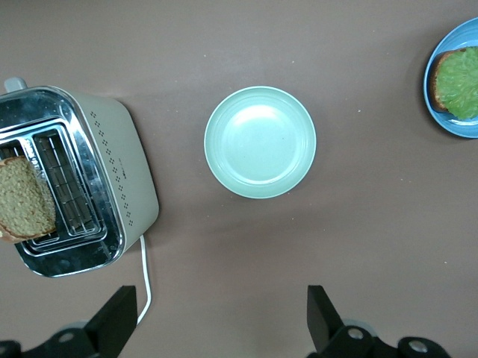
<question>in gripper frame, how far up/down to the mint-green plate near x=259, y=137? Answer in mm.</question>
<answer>It's 111mm up.</answer>
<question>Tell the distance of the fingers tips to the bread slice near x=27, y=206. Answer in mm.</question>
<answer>It measures 337mm.</answer>
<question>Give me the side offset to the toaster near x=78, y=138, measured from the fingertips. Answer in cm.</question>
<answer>I'd say 19.4cm to the left.</answer>
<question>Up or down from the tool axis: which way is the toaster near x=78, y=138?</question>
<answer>Go up.</answer>
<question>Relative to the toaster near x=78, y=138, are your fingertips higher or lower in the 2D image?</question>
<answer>The fingertips are lower in the 2D image.</answer>
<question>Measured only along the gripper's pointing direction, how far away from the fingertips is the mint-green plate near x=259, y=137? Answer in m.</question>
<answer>Roughly 0.376m ahead of the tips.</answer>
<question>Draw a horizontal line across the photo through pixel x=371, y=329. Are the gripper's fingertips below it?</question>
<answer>Nope.</answer>
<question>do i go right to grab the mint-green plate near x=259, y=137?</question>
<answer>yep</answer>
